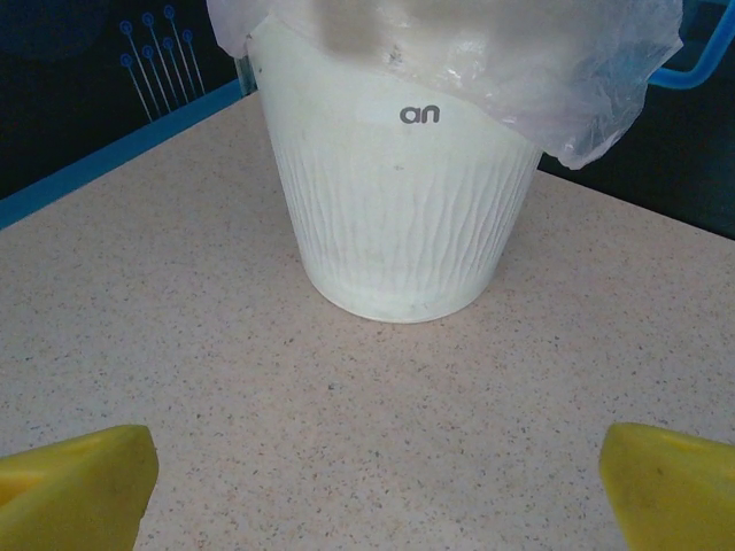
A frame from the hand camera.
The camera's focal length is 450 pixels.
- How far is point (436, 493) from where the picture was taken?
- 341 mm
- Point (494, 181) or point (300, 216), farther from camera?
- point (300, 216)
- the camera and point (471, 297) less than 700 mm apart? Reply YES or NO.
- YES
- Which one is closer to the lens, point (347, 520) or point (80, 513), in this image?
- point (80, 513)
- At what distance from the camera does point (329, 241) appear?
- 379 mm
- Based on this photo, what's the distance between point (347, 520) and point (80, 513)?
- 293 mm
